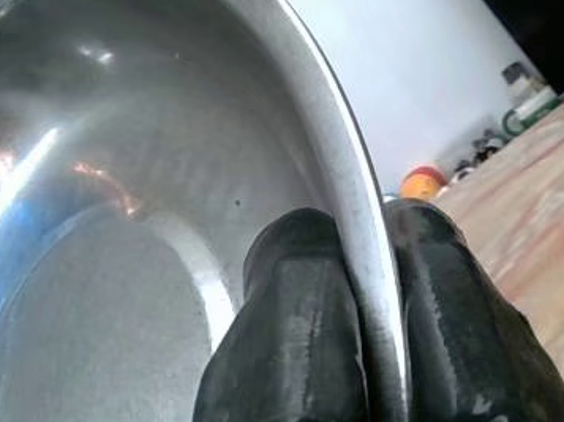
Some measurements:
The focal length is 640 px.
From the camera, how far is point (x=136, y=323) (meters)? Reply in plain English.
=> Relative to the camera, point (x=136, y=323) sits at a depth of 0.140 meters.
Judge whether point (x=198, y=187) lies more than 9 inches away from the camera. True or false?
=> false
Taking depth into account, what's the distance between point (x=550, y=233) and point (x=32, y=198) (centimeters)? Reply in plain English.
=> Taking depth into account, point (x=550, y=233) and point (x=32, y=198) are 52.5 centimeters apart.
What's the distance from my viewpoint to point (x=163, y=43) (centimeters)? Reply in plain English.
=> From the viewpoint of this photo, point (x=163, y=43) is 13.9 centimeters away.
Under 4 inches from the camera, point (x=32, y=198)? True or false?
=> false
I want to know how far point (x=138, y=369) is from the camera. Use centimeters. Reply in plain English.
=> Seen from the camera, point (x=138, y=369) lies at a depth of 13.5 centimeters.
